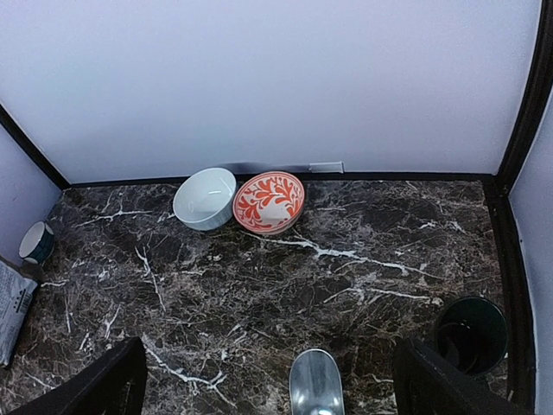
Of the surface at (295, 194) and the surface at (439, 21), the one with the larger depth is the surface at (295, 194).
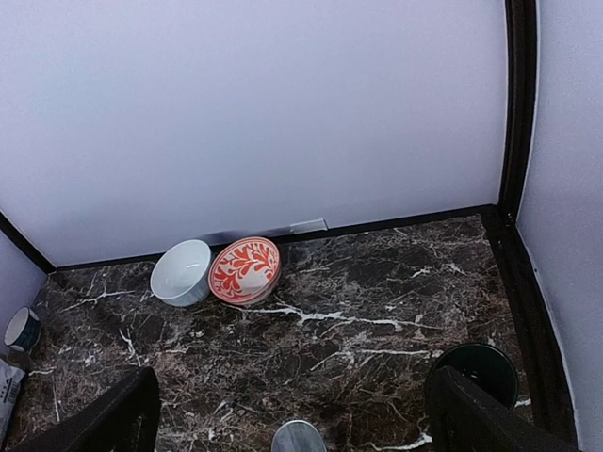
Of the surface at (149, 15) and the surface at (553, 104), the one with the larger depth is the surface at (149, 15).
